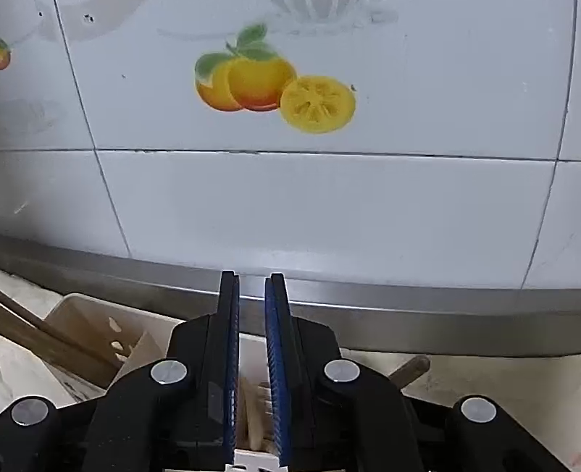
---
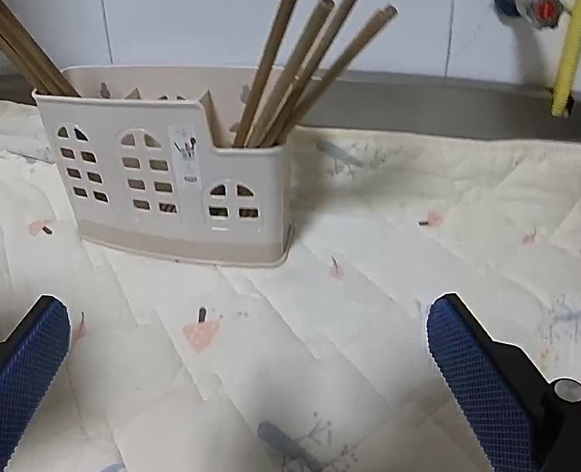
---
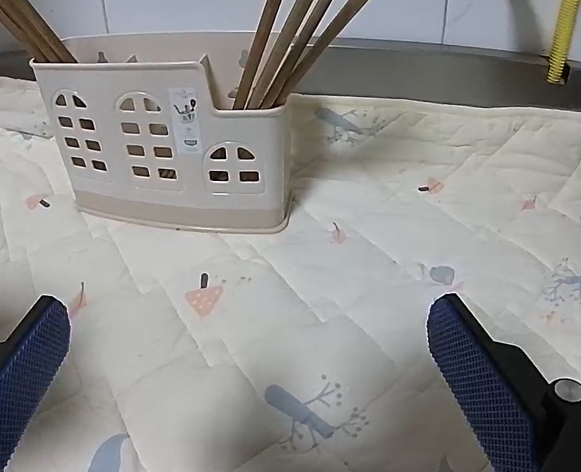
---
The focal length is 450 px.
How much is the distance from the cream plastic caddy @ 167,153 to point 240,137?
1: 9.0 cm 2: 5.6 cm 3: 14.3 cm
2
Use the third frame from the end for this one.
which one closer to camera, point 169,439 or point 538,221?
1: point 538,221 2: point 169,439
2
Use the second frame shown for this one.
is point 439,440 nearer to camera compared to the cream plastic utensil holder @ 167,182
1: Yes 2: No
1
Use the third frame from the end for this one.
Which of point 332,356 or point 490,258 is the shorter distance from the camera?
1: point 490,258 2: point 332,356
2
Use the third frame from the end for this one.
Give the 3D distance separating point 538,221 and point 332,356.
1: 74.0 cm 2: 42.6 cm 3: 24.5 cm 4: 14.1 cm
3
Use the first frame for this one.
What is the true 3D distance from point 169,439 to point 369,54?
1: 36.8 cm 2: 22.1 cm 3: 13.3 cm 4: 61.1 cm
2
